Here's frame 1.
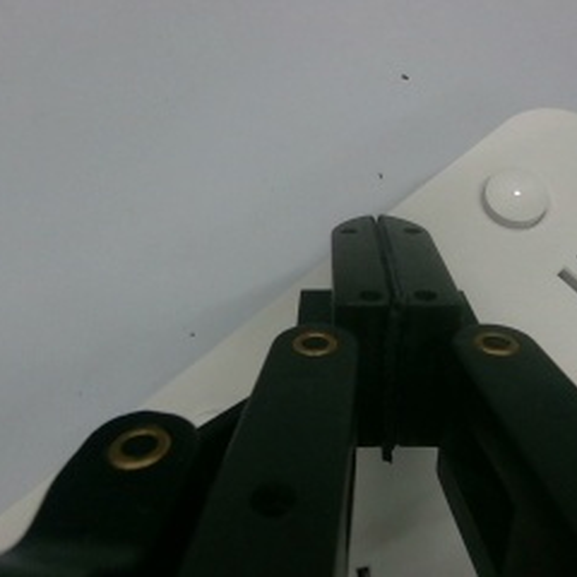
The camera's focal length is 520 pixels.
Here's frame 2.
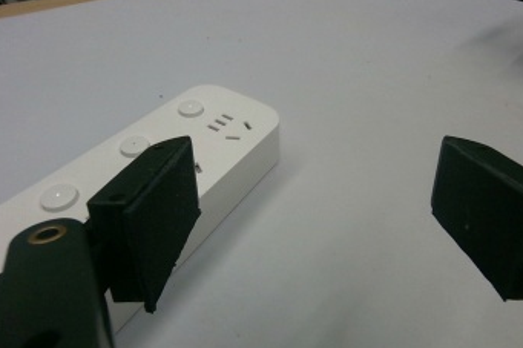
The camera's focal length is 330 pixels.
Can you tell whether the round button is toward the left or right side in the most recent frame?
Left
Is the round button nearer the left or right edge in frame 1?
Right
